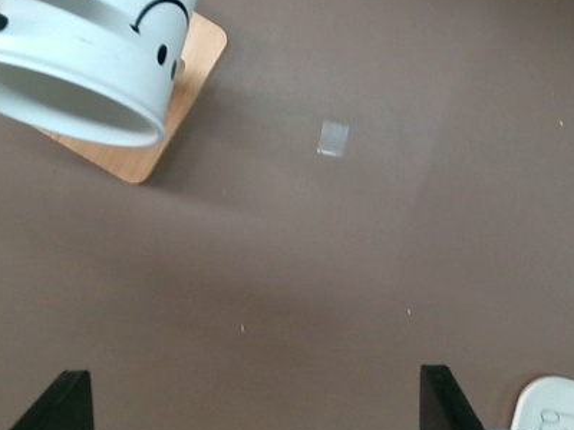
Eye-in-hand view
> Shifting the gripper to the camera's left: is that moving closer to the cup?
Yes
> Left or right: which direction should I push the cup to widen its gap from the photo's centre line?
Left
